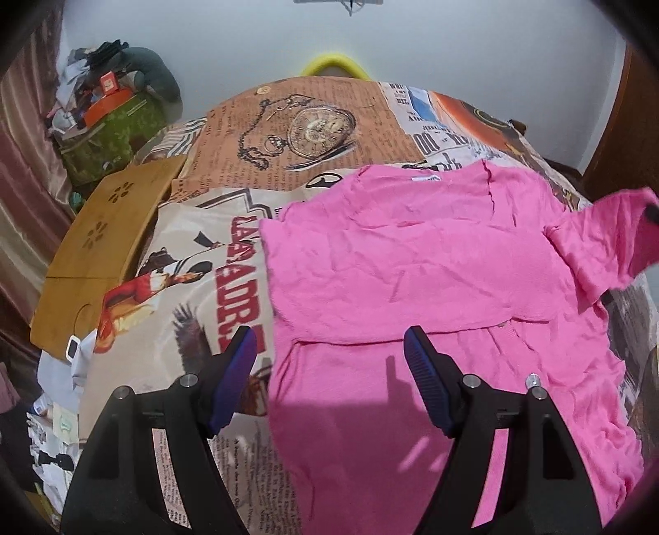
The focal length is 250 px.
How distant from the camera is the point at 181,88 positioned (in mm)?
965

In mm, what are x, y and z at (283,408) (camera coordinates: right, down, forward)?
(-28, 86, 133)

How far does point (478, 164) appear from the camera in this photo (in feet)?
0.90

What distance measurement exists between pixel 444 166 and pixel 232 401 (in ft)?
1.10

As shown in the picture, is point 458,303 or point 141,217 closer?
point 458,303

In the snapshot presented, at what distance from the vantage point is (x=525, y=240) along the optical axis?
0.18m

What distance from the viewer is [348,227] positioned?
0.24 m

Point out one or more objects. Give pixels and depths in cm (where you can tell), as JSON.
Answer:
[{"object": "newspaper-print sheet", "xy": [198, 264], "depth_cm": 24.8}, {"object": "yellow curved bar", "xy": [336, 64], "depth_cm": 96.2}, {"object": "wooden lap tray", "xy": [103, 251]}, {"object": "green bag", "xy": [111, 140]}]

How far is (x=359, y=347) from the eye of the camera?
157 millimetres

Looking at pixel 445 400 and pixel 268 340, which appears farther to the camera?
pixel 268 340

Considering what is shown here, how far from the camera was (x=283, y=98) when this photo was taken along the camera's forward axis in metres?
0.45

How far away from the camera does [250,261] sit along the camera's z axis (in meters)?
0.23

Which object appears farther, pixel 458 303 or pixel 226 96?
pixel 226 96

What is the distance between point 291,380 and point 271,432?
0.04m

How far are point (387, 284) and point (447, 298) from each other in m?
0.05

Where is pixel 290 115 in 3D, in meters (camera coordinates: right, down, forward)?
(-0.079, -0.295, 0.431)

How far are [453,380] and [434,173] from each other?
27.0 centimetres

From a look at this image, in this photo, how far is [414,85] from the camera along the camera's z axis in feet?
3.45
